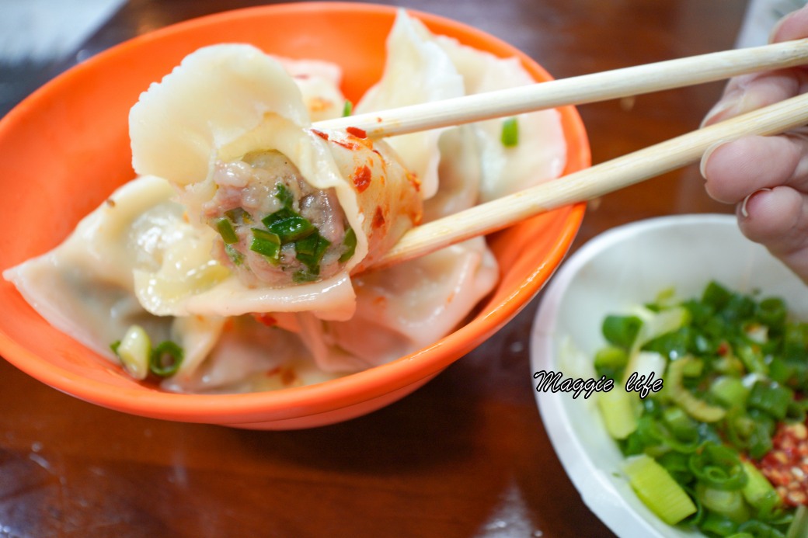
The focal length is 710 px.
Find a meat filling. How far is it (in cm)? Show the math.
Position in the image: (276, 222)
Endpoints: (214, 178), (340, 267)
Size in pixels = √((340 - 214)² + (267 - 178)²) = 154 px
Physical size ≈ 3.4 cm
Depth = focal length × physical size / size in pixels = 710 × 3.4 / 154 = 15.7 cm
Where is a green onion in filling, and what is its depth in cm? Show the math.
Position in the image: (288, 225)
Endpoints: (262, 220), (315, 231)
Size in pixels = √((315 - 262)² + (231 - 220)²) = 54 px
Physical size ≈ 1.2 cm
Depth = focal length × physical size / size in pixels = 710 × 1.2 / 54 = 15.8 cm
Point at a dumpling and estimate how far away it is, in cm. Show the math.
Position in the image: (268, 180)
Endpoints: (152, 85), (367, 265)
Size in pixels = √((367 - 152)² + (265 - 85)²) = 280 px
Physical size ≈ 6.1 cm
Depth = focal length × physical size / size in pixels = 710 × 6.1 / 280 = 15.5 cm
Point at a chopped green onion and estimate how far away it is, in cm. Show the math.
Position in the image: (659, 490)
Endpoints: (628, 458), (685, 517)
Size in pixels = √((685 - 628)² + (517 - 458)²) = 82 px
Physical size ≈ 2.1 cm
Depth = focal length × physical size / size in pixels = 710 × 2.1 / 82 = 18.2 cm
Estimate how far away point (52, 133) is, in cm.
21.1
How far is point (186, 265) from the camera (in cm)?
18.8
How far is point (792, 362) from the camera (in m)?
0.216
